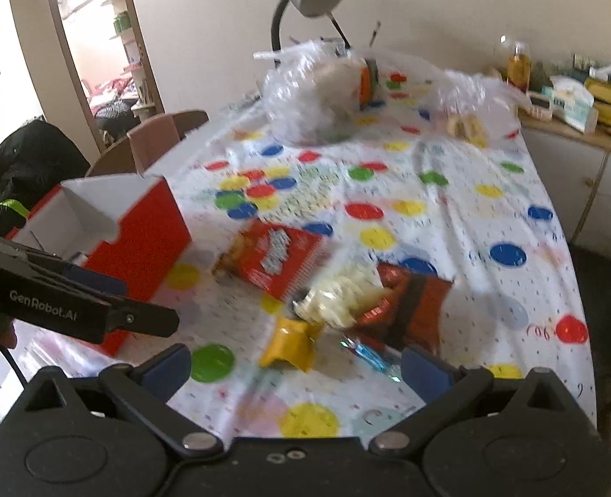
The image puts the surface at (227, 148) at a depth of 65.9 cm.
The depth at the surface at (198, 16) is 91.6 cm.
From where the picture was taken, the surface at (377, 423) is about 23.6 cm away.
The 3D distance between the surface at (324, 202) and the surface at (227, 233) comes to 14.4 cm.
